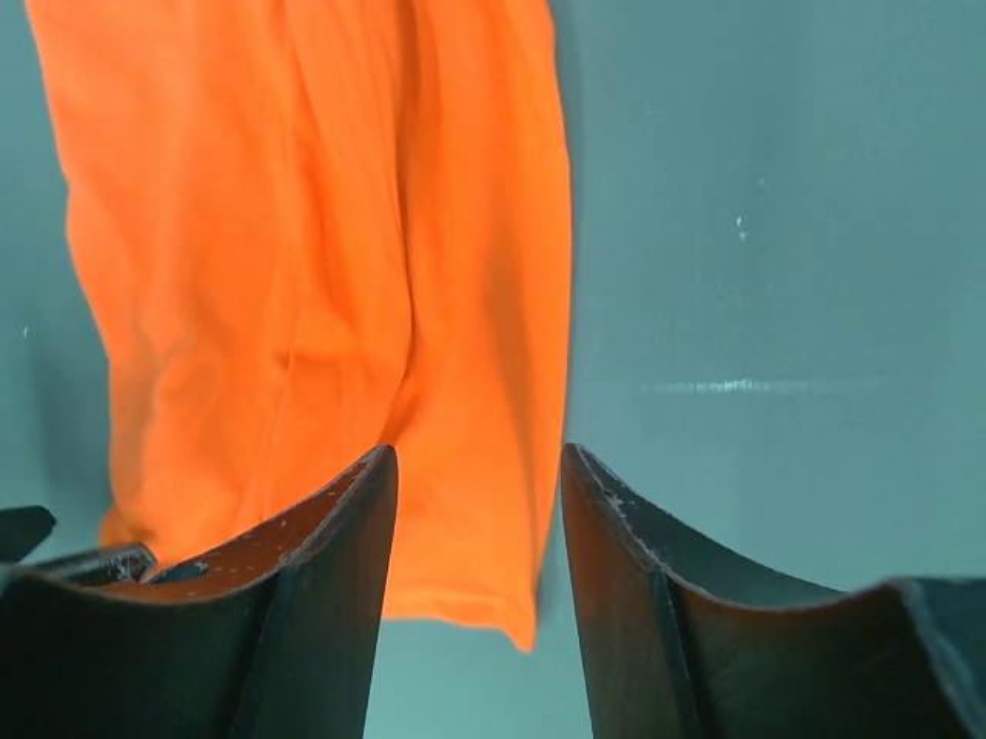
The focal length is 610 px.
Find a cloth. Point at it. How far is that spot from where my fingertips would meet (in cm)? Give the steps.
Where the fingertips would meet: pixel (477, 456), depth: about 14.9 cm
Cloth: pixel (319, 230), depth: about 21.9 cm
Ahead = object depth - fingertip depth = 21.9 - 14.9 = 7.0 cm
Right of the fingertips: about -5.9 cm
Down from the fingertips: about -7.3 cm
Straight-line distance = sqrt(ahead^2 + right^2 + down^2) = sqrt(7.0^2 + (-5.9)^2 + (-7.3)^2) = 11.7 cm
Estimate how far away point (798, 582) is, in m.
0.071
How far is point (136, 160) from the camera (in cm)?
22.7
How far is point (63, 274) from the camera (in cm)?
24.9
